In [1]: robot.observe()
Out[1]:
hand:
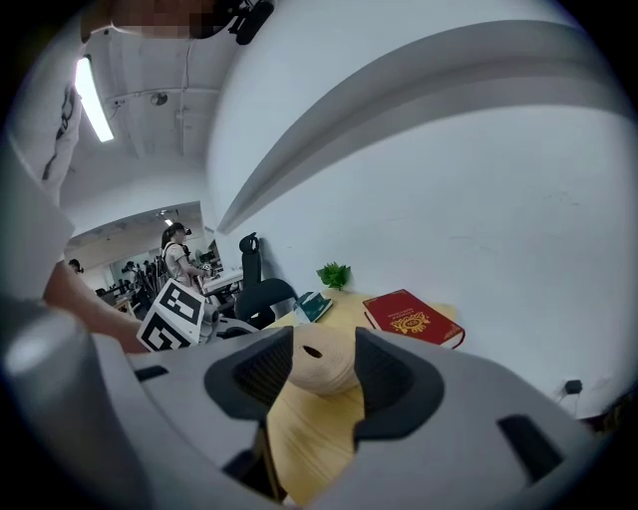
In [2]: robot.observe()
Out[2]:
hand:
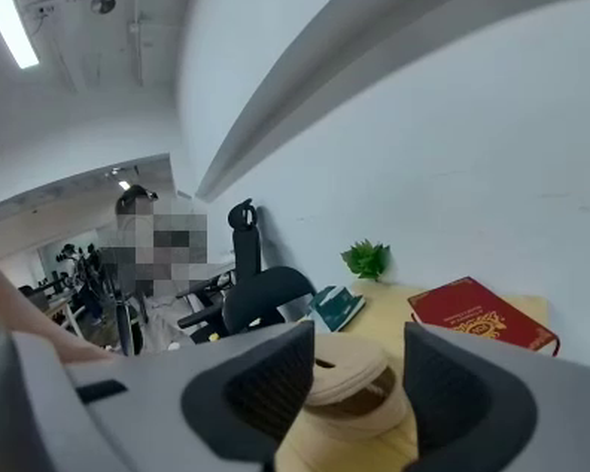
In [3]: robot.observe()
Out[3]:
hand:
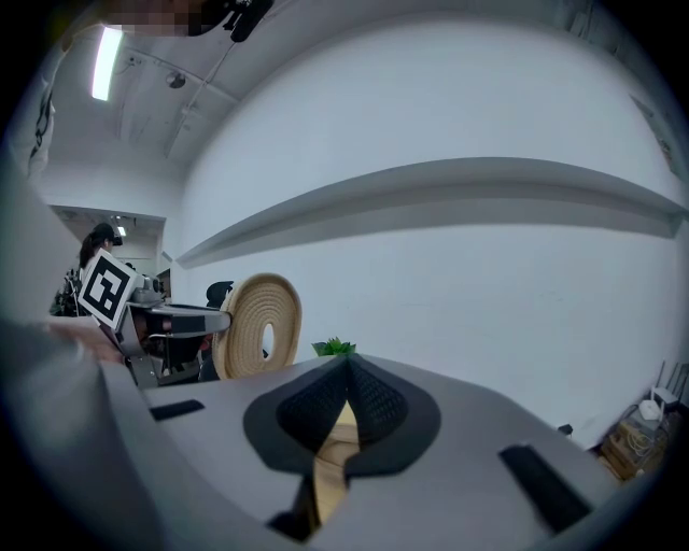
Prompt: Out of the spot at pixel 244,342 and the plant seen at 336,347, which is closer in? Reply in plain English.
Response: The spot at pixel 244,342 is nearer the lens.

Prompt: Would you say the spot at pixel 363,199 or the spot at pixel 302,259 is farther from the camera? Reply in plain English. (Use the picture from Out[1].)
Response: Looks like the spot at pixel 302,259.

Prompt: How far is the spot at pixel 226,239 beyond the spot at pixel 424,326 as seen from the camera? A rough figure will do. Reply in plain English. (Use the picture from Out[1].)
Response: Around 238 centimetres deeper.

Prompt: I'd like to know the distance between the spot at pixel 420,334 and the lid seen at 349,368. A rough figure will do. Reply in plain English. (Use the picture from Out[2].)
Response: Roughly 23 centimetres.

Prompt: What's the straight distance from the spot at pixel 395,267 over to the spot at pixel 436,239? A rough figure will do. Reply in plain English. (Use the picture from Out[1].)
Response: roughly 18 centimetres

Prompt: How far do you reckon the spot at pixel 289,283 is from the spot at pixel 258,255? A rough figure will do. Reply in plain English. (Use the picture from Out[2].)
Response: Just about 24 centimetres.

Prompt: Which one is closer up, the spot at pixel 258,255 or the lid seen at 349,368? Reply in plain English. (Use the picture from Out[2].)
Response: I'd say the lid seen at 349,368.

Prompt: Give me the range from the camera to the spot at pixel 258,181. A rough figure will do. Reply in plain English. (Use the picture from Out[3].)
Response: Roughly 75 centimetres.

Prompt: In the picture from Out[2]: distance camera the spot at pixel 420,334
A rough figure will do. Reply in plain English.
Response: I'd say 9 centimetres.

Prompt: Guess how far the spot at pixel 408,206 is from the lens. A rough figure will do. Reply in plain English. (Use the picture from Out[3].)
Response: Depth: 59 centimetres.

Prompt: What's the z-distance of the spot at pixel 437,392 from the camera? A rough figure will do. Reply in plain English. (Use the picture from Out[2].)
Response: About 7 centimetres from the camera.

